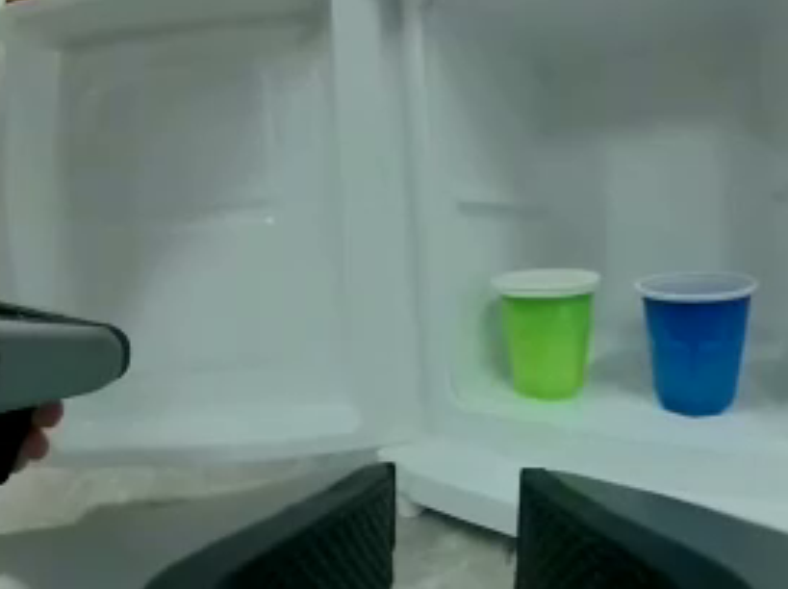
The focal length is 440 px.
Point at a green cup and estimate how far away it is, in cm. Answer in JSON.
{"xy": [541, 304], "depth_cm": 25.6}
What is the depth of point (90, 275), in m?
0.257
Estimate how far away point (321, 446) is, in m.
0.266
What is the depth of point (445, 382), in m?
0.283
